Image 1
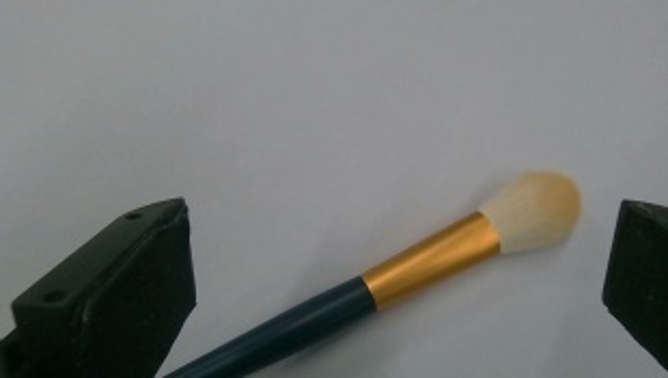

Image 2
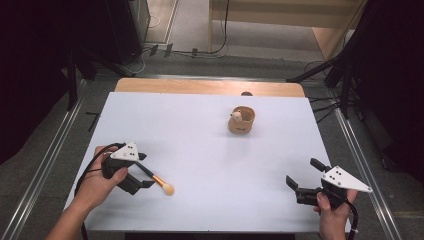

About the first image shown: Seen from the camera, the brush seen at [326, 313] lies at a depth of 14.3 centimetres.
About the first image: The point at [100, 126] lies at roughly 18.1 centimetres from the camera.
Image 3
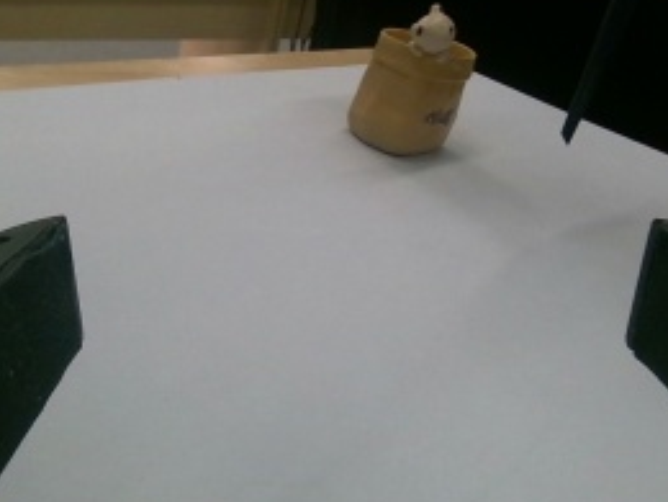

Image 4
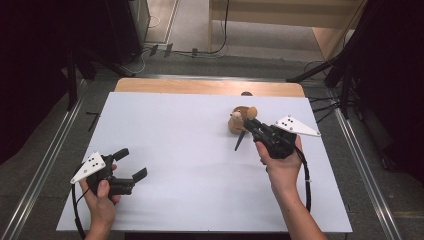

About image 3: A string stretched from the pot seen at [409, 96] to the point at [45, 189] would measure 24.9 centimetres.
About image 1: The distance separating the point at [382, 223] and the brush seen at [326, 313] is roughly 4.0 centimetres.
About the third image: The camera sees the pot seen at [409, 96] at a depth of 39.8 centimetres.
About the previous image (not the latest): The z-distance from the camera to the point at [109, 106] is 37.5 centimetres.
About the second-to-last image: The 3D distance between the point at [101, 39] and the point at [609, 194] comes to 156.6 centimetres.
